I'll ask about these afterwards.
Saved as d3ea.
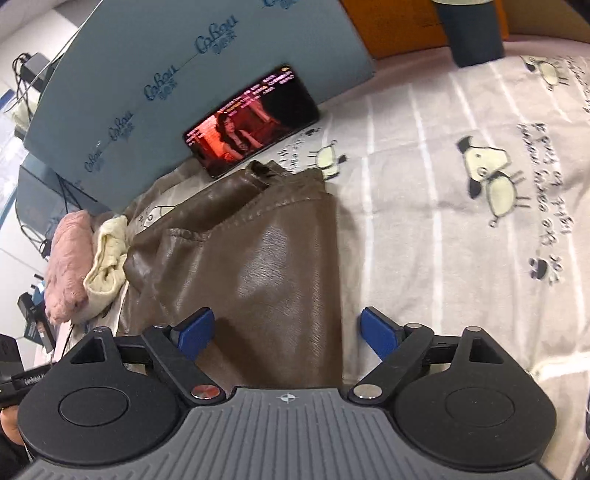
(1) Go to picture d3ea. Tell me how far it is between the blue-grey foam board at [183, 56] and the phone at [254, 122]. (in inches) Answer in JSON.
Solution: {"value_in": 4.4}
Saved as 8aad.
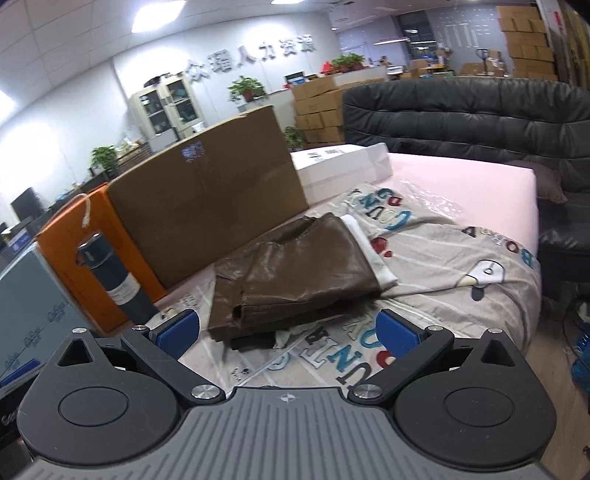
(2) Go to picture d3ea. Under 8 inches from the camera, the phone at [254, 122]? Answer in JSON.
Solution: {"value": false}
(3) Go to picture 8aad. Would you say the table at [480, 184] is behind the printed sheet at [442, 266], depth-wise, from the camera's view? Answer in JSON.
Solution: {"value": true}
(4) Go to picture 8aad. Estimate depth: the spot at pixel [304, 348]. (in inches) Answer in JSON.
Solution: {"value_in": 13.6}
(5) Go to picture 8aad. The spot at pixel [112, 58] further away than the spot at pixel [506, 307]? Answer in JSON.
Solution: {"value": true}
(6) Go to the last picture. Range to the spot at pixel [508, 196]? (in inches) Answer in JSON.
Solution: {"value_in": 17.6}
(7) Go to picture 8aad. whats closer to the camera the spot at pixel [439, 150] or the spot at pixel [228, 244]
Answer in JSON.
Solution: {"value": "spot at pixel [228, 244]"}
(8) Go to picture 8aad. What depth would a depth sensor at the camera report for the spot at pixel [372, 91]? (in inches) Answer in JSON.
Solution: {"value_in": 61.6}
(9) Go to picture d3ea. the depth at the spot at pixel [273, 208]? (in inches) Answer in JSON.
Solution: {"value_in": 7.4}
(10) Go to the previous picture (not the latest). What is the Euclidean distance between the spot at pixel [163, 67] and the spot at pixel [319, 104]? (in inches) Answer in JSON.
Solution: {"value_in": 7.3}
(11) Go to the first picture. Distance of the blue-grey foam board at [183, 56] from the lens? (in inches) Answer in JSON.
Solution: {"value_in": 8.8}
